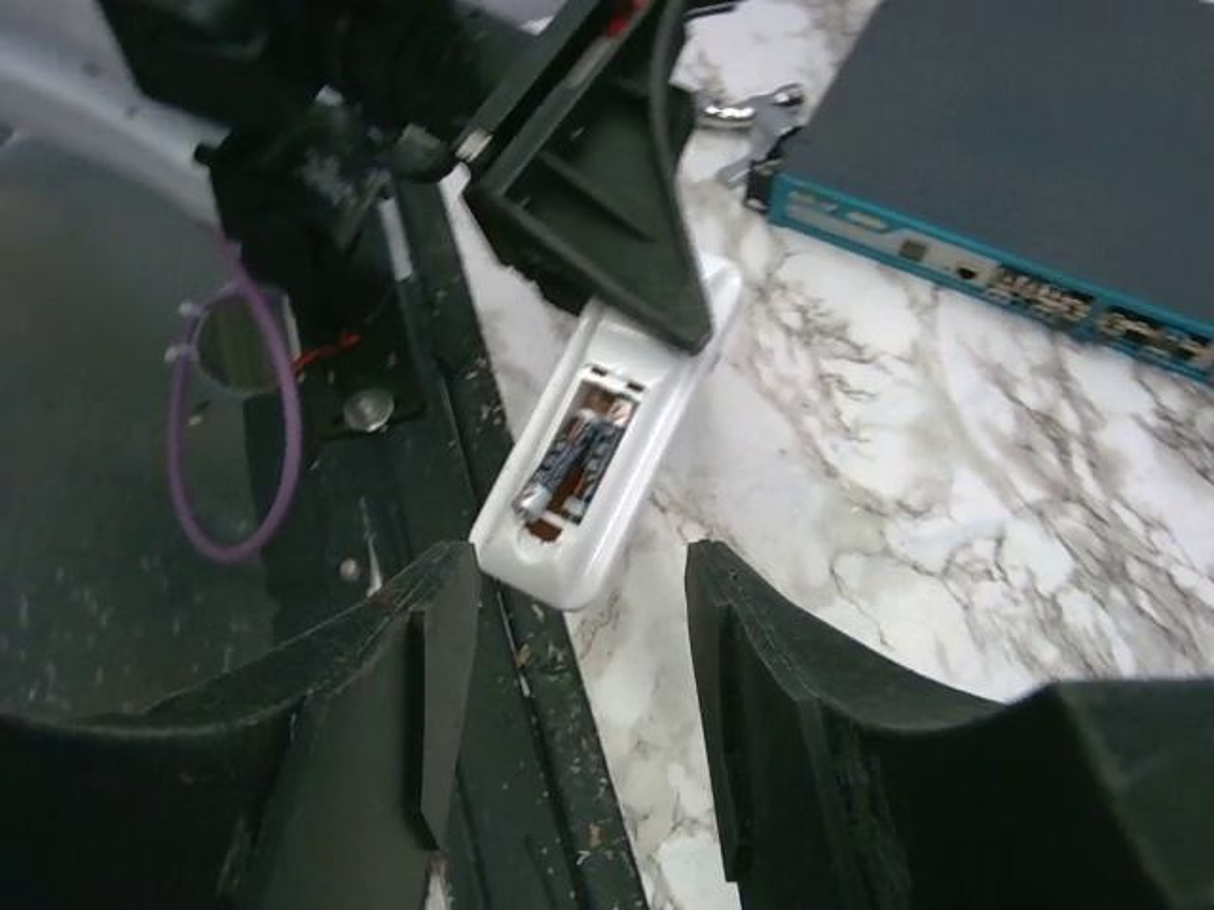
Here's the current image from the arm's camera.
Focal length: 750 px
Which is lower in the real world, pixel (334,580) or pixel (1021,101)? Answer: Pixel (334,580).
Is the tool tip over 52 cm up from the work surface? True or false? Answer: False.
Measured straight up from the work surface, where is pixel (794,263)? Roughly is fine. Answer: Approximately 0 cm.
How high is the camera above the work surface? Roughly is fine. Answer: Approximately 40 cm.
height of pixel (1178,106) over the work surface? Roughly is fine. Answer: Approximately 4 cm.
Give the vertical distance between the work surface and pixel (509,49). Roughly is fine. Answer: Approximately 22 cm.
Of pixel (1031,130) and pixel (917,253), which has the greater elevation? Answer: Pixel (1031,130).
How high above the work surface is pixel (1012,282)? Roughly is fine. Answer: Approximately 3 cm.
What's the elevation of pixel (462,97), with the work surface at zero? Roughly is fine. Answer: Approximately 22 cm.
